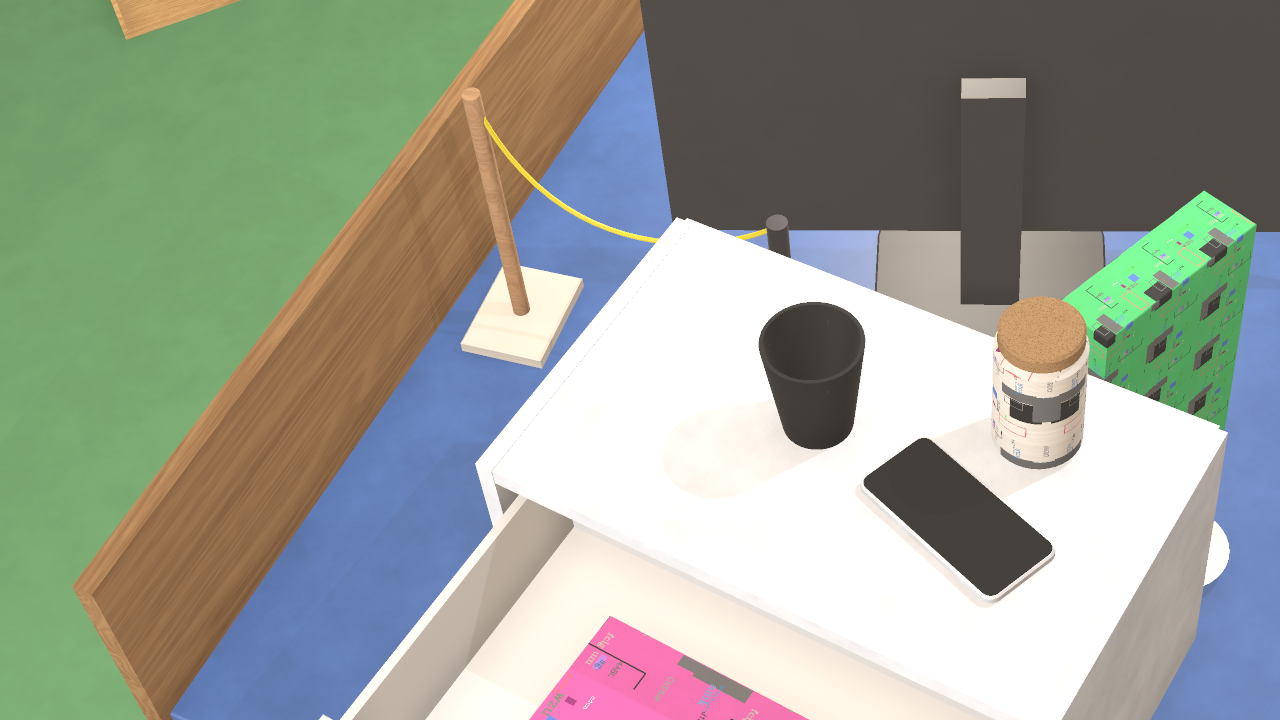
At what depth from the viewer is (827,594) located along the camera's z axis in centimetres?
153.0

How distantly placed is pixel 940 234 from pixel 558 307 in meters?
0.383

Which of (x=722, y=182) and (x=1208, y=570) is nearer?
(x=1208, y=570)

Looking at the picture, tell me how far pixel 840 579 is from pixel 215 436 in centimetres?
57.6

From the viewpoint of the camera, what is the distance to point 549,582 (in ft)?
5.651

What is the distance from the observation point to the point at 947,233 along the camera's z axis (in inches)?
82.98

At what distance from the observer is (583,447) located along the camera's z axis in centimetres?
164.0

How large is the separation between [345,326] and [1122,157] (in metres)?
0.717

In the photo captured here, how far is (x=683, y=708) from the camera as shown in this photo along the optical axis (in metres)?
1.594

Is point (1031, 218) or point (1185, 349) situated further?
point (1031, 218)

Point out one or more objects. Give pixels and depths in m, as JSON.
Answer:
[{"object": "jar", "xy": [1039, 382], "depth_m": 1.495}, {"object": "cup", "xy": [814, 356], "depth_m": 1.618}]

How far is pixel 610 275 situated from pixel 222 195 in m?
1.191

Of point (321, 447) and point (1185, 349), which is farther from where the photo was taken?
point (321, 447)

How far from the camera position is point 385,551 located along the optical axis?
194.9cm

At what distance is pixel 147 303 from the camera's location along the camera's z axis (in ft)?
9.958

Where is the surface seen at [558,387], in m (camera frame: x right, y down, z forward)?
(-0.064, 0.022, 1.681)

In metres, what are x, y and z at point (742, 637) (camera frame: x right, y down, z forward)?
(0.080, 0.217, 1.669)

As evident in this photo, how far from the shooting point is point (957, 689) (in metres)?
1.469
